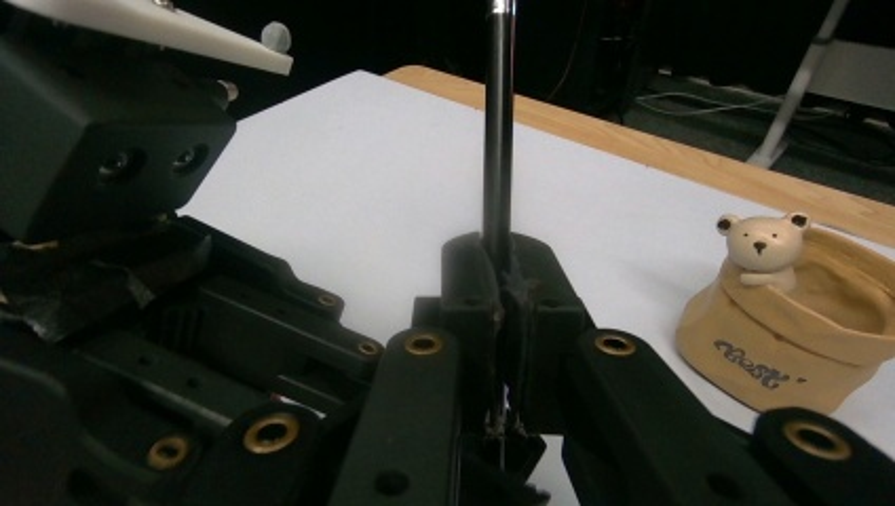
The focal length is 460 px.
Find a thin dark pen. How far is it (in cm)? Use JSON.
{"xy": [501, 127], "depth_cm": 9.4}
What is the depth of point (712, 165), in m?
0.456
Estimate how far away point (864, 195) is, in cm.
138.4
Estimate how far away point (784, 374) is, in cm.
21.6
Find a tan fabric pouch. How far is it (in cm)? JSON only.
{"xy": [803, 340], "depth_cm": 20.2}
